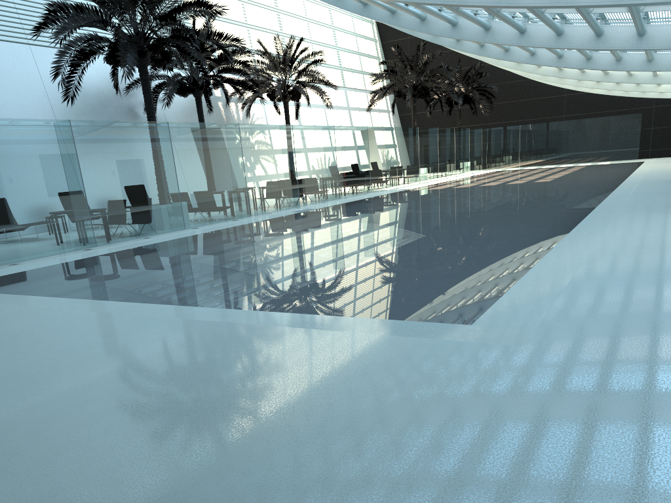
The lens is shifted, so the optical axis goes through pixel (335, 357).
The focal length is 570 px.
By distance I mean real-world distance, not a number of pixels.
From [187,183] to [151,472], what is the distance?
13.5 metres

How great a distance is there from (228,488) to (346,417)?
0.88m

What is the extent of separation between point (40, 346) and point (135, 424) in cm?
243

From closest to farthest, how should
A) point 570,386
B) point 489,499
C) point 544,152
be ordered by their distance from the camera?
point 489,499, point 570,386, point 544,152

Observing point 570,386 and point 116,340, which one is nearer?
point 570,386

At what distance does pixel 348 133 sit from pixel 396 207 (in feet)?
22.4

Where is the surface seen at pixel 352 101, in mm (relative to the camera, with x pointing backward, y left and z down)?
(-36317, -1062, -16277)

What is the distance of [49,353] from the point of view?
16.4 feet

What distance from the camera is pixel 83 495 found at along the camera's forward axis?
8.83 feet

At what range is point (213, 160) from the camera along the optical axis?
51.8 ft

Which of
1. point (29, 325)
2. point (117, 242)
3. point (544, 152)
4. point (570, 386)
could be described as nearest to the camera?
point (570, 386)

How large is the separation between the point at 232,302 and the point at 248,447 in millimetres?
3751

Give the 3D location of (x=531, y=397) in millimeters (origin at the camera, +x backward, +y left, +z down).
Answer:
(-3340, -1147, 231)

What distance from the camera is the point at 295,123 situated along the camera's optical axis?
30580mm

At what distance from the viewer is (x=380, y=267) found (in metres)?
7.90

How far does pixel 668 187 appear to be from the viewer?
50.9ft

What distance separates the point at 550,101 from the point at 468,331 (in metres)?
38.5

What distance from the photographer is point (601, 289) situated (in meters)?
5.59

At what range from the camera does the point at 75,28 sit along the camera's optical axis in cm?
1307

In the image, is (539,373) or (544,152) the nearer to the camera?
(539,373)

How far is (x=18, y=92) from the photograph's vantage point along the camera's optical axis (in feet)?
58.4

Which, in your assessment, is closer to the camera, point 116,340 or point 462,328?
point 462,328

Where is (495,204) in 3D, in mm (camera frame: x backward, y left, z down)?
(-15299, -4273, -4102)
